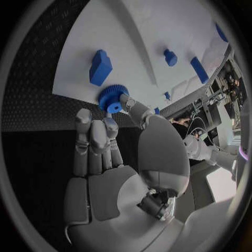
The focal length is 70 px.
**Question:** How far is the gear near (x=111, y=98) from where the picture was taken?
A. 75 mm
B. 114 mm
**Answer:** B

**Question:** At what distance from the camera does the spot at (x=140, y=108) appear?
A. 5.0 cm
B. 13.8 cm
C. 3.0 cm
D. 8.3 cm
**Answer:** D

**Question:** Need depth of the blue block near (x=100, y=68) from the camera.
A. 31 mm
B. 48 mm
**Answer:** B

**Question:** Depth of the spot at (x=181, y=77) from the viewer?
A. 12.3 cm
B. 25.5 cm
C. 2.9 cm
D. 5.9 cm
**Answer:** A

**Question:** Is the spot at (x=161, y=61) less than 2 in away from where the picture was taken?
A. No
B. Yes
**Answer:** A

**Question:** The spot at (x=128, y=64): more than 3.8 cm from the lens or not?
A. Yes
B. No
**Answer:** A

